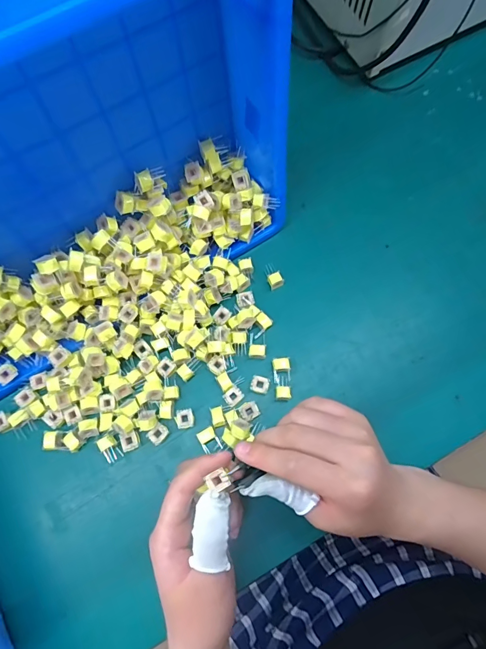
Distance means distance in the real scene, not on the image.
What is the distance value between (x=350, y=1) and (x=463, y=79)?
0.18m

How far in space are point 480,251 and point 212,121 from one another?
0.30 metres

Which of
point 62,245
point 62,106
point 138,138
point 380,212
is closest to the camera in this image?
point 62,106

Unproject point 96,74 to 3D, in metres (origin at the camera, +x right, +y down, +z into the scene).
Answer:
(-0.094, -0.160, 0.246)

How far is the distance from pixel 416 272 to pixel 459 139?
183 millimetres

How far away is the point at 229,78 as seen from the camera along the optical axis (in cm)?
30.1

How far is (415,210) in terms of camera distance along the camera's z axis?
0.43 m

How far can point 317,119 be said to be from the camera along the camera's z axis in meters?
0.47

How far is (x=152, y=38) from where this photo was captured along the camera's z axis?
248mm

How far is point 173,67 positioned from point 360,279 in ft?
0.84

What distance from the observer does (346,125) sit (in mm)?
468

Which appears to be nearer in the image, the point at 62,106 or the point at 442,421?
the point at 62,106

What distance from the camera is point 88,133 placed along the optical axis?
0.27 metres

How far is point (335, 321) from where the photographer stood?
379 millimetres

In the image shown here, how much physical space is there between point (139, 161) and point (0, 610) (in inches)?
14.83

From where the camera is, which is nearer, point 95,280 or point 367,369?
point 95,280

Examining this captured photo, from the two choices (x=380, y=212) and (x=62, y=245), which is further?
(x=380, y=212)

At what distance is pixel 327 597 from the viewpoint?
39.5cm

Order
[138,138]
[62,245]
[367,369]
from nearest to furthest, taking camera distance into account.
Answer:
[138,138] < [62,245] < [367,369]

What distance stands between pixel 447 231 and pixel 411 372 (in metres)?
0.16

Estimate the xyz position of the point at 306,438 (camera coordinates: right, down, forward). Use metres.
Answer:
(0.044, 0.078, 0.262)

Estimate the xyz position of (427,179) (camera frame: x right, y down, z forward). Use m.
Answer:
(0.211, -0.165, 0.436)

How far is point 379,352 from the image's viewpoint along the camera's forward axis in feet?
1.21
